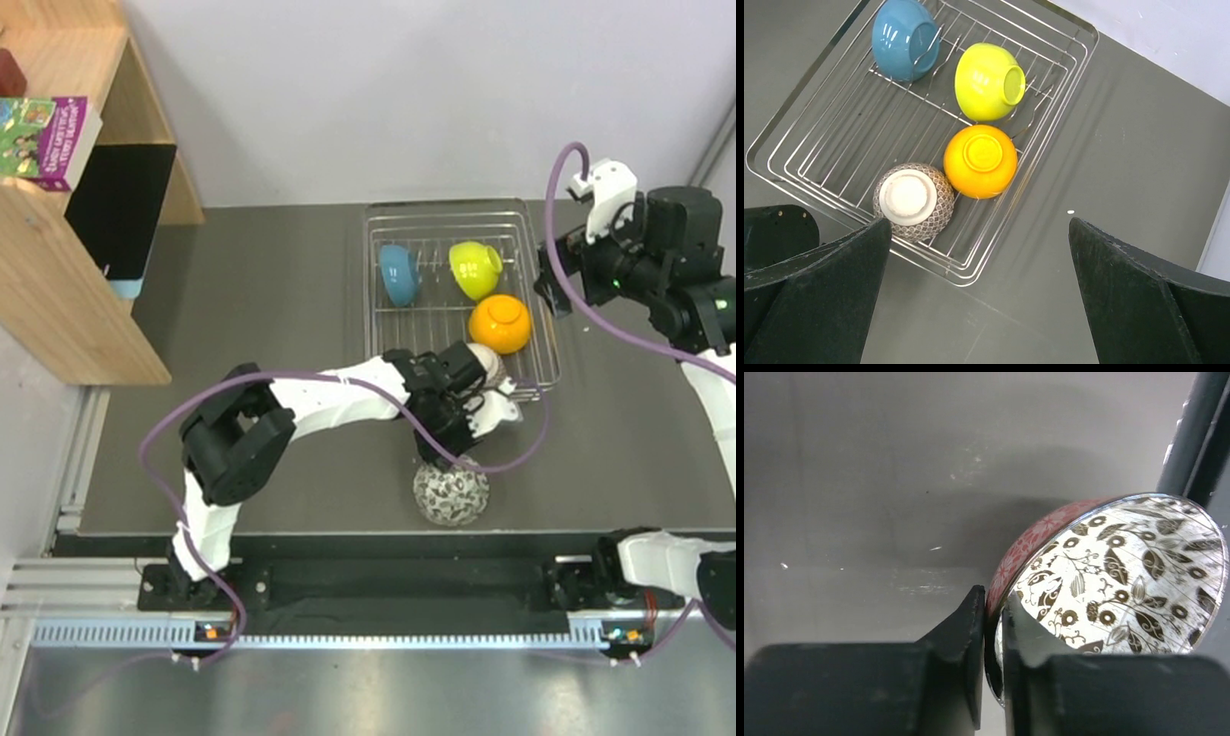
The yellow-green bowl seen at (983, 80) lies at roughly 392 millimetres from the camera.
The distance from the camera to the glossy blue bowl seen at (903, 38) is 398 millimetres.
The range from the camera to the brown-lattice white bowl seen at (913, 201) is 376 millimetres.
